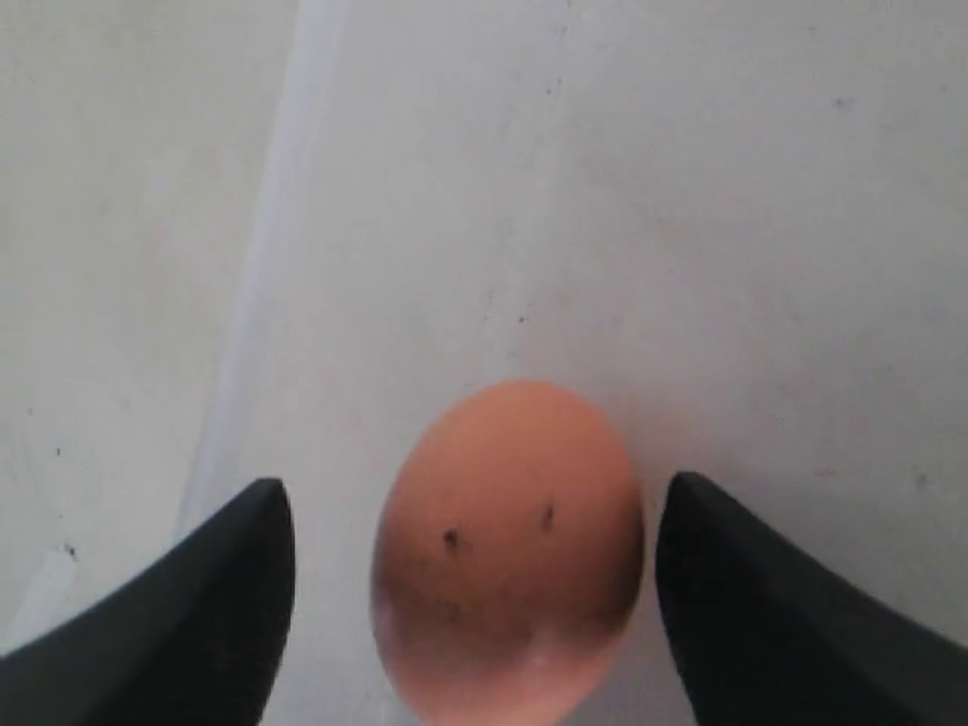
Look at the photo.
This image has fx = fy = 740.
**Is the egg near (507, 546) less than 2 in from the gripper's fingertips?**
Yes

